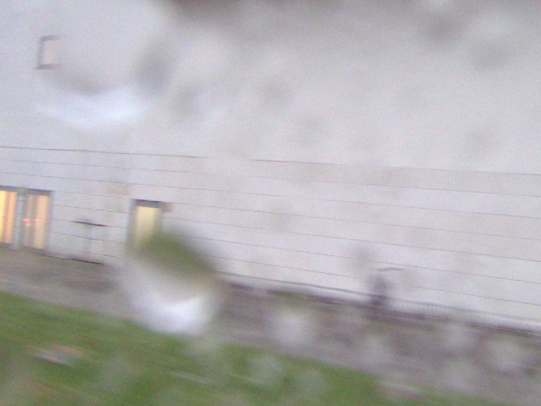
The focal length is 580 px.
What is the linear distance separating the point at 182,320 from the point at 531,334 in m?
7.14

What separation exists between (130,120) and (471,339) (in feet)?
44.1

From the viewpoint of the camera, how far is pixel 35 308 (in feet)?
28.5

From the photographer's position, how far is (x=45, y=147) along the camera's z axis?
73.4 ft

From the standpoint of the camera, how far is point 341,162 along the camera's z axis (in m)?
15.2

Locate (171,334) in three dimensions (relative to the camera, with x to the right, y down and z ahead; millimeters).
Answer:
(-1224, 1617, 7516)

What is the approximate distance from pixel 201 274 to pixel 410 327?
7.41m

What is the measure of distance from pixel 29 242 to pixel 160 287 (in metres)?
9.45

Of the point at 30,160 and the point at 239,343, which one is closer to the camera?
the point at 239,343

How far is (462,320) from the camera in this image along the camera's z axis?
41.4 ft

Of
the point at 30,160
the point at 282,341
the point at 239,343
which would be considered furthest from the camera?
the point at 30,160

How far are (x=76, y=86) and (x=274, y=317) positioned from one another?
542 inches

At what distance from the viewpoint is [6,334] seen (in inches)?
266

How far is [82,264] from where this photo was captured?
20.5m

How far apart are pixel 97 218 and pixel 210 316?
1093 cm

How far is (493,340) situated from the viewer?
10507 mm

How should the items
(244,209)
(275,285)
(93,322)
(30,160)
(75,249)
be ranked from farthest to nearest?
(30,160) > (75,249) > (244,209) > (275,285) > (93,322)

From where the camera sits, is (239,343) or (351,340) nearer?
(239,343)

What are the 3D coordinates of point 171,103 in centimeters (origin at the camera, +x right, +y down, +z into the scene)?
(-294, -287, 1906)

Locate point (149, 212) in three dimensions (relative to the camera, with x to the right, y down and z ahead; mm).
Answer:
(-3675, 349, 19098)

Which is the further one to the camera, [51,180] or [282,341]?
[51,180]

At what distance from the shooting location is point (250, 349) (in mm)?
6764

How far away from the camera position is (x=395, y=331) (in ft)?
35.4
